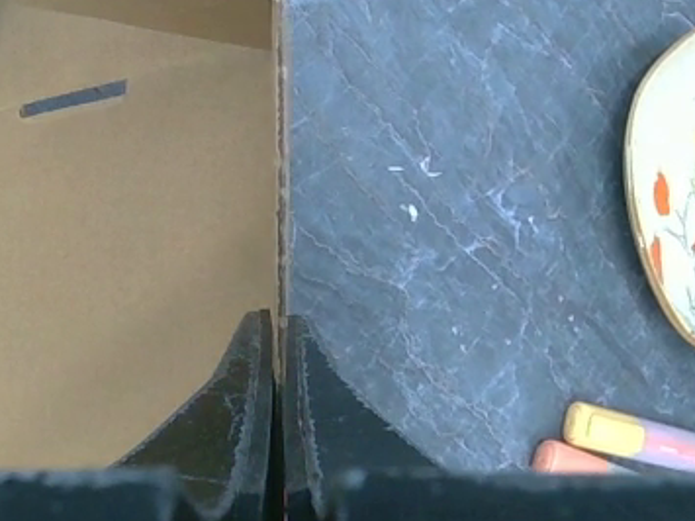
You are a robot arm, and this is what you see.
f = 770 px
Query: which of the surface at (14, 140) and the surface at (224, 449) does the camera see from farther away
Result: the surface at (14, 140)
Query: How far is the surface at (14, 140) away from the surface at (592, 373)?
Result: approx. 12.9 inches
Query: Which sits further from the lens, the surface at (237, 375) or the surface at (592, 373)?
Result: the surface at (592, 373)
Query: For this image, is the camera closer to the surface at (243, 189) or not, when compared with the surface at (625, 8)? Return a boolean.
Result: true
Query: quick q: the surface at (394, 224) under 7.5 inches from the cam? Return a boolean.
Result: false
